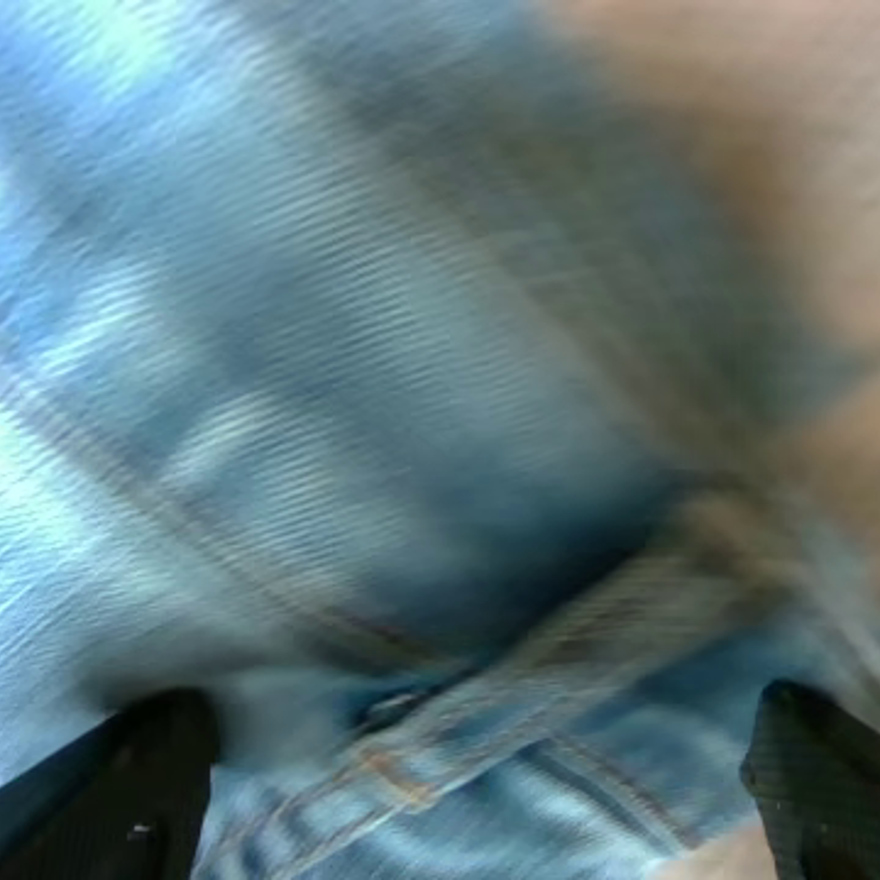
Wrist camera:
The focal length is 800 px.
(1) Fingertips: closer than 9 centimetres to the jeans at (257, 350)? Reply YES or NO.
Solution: YES
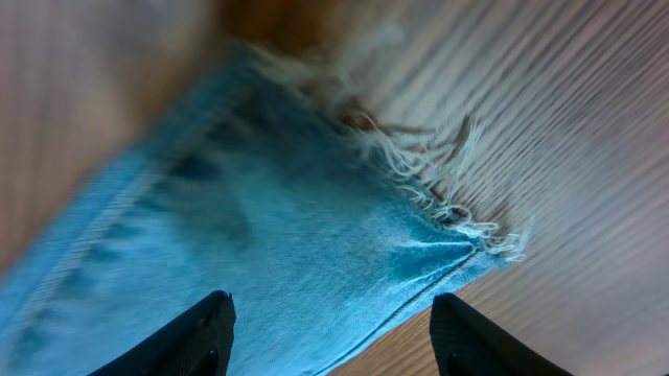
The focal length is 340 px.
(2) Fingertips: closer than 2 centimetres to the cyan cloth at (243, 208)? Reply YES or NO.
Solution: NO
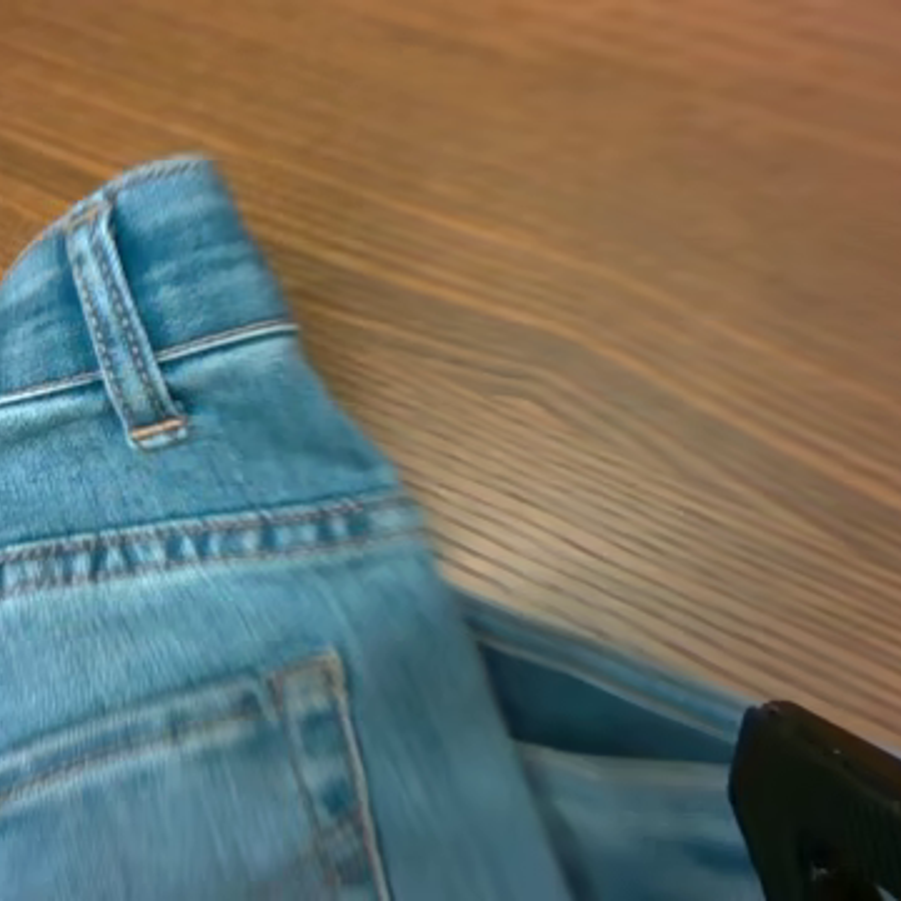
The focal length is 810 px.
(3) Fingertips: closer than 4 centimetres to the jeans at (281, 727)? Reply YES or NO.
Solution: NO
